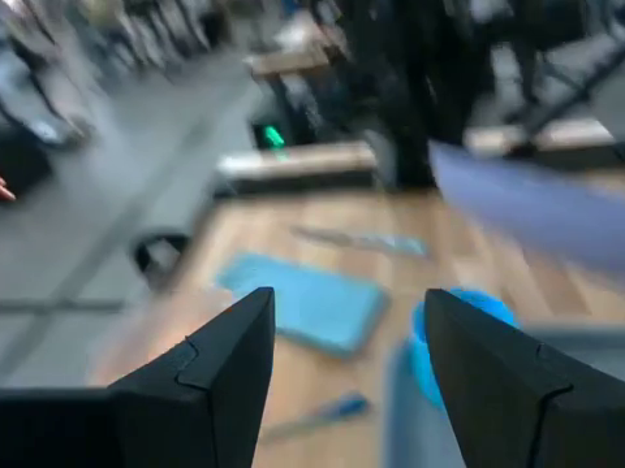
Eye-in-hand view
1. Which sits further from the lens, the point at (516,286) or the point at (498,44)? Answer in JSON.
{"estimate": "point at (516,286)"}
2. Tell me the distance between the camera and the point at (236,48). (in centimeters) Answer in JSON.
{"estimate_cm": 598.4}
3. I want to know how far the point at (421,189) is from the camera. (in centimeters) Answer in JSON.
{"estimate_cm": 72.2}
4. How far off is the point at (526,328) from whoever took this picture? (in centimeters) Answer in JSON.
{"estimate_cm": 45.4}
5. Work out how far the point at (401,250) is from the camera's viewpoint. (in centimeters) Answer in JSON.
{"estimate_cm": 60.1}
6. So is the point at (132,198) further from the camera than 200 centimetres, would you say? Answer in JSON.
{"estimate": true}
